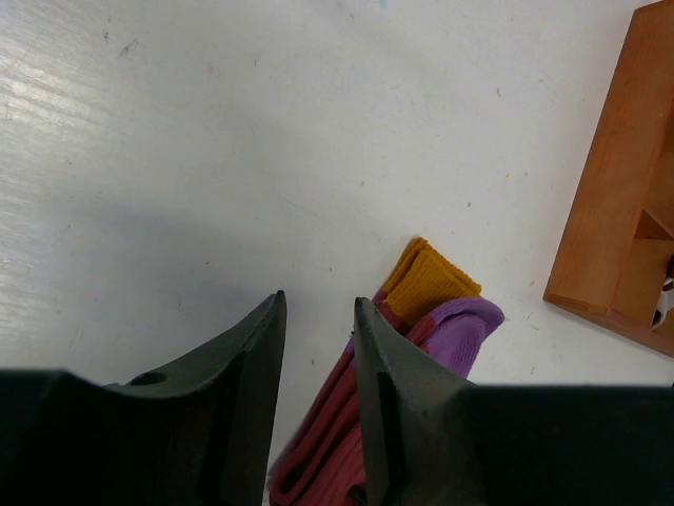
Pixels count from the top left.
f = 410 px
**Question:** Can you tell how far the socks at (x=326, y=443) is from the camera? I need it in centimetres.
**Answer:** The socks at (x=326, y=443) sits about 21.9 cm away.

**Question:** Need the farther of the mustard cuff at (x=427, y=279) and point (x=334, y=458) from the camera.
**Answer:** The mustard cuff at (x=427, y=279) is more distant.

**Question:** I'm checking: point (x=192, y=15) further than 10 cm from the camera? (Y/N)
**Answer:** Y

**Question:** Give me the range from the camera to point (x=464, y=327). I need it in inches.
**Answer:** Roughly 9.2 in from the viewpoint.

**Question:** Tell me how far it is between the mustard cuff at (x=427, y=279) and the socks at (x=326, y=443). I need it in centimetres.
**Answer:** About 10.8 cm.

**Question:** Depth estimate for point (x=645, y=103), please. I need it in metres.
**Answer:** Close to 0.317 m.

